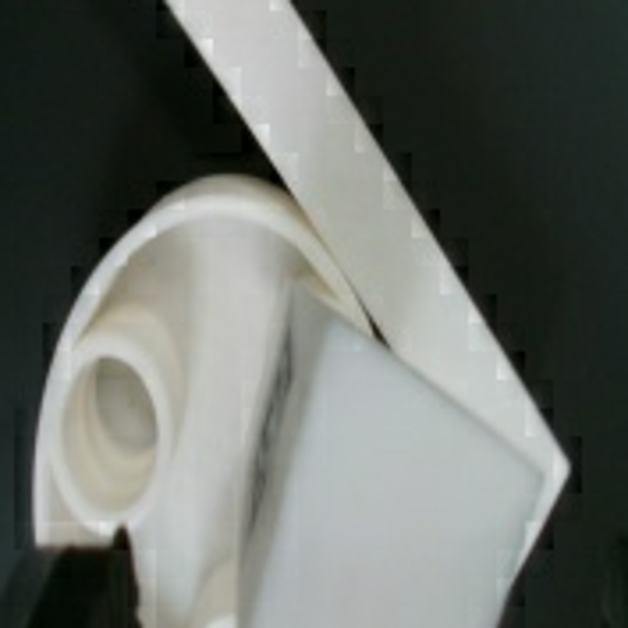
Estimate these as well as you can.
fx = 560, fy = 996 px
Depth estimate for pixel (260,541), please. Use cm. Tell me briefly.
The z-distance from the camera to pixel (260,541) is 8.9 centimeters.
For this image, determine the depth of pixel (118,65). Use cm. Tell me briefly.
The camera is separated from pixel (118,65) by 16.7 centimeters.
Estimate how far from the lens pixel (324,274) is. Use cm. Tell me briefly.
From the lens, pixel (324,274) is about 15.0 centimeters away.
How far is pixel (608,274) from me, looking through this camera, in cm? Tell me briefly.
The distance from the camera to pixel (608,274) is 18.6 centimeters.
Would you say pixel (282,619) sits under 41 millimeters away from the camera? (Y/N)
N
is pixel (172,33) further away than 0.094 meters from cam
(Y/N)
Y
